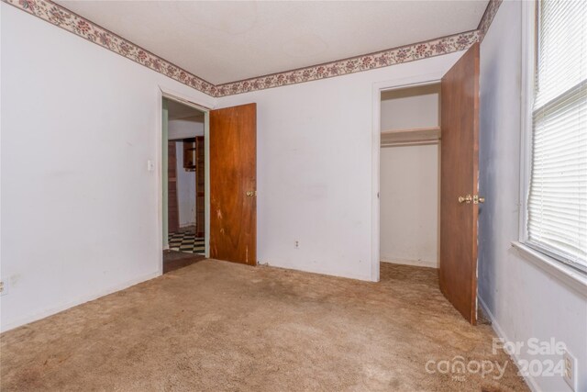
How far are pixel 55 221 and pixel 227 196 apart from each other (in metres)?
1.77

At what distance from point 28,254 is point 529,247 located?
10.6 ft

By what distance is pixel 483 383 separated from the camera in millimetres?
1353

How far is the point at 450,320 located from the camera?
1.98 meters

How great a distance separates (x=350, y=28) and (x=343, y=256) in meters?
2.29

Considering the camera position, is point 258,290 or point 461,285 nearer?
point 461,285

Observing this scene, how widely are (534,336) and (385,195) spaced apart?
247cm

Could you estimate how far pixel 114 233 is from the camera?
2551 millimetres

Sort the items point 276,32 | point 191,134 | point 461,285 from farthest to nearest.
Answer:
point 191,134, point 276,32, point 461,285

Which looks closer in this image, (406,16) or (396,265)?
(406,16)

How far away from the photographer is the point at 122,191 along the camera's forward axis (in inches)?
103

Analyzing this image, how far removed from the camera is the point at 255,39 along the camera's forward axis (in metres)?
2.57

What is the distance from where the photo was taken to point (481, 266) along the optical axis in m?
2.22

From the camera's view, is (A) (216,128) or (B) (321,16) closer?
(B) (321,16)

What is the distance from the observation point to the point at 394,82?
9.09 feet

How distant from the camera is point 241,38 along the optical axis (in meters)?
2.53

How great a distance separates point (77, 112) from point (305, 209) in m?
2.38

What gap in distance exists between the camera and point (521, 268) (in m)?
1.46

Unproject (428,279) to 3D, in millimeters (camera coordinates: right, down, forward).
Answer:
(1484, 916, 2926)

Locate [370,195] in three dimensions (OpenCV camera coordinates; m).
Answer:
(0.83, -0.01, 2.90)

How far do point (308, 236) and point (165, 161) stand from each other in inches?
97.8

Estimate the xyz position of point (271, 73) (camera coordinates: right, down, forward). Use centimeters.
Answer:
(-28, -154, 337)

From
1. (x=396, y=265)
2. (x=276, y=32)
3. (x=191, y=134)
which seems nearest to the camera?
(x=276, y=32)
